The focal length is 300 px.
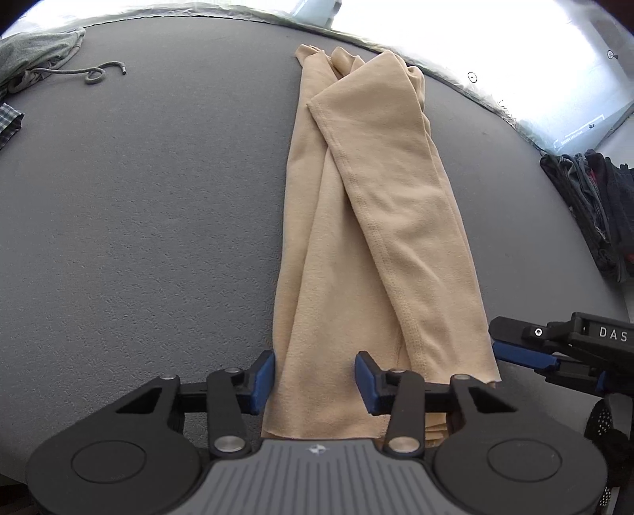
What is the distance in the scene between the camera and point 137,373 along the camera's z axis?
0.136m

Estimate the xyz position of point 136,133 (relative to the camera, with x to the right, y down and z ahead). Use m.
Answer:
(-0.160, -0.139, 0.203)

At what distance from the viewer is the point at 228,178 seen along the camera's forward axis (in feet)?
0.688

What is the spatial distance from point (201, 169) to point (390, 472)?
0.748 ft

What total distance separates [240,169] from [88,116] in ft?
0.629

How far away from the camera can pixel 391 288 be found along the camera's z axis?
0.178m

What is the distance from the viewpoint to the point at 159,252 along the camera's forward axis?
6.66 inches

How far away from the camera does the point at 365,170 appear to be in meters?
0.220

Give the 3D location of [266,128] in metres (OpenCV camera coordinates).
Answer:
(-0.047, -0.151, 0.248)

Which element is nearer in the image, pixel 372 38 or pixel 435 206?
pixel 435 206

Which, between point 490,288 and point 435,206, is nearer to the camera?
point 435,206

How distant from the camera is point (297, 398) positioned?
0.137 meters

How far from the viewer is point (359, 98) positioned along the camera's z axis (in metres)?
0.248

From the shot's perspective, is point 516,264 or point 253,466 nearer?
point 253,466

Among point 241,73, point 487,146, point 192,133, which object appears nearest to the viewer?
point 192,133

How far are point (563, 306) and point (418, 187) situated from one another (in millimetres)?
286

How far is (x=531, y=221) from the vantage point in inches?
14.08

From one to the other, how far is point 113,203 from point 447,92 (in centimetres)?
65.0

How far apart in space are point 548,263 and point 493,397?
38.1cm

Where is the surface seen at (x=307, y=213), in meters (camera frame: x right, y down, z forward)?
(-0.006, -0.051, 0.198)

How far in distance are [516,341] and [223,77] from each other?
0.394m

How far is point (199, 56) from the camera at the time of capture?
288 millimetres

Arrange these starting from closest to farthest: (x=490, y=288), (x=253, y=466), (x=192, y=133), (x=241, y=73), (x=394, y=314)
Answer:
(x=253, y=466) → (x=394, y=314) → (x=192, y=133) → (x=490, y=288) → (x=241, y=73)
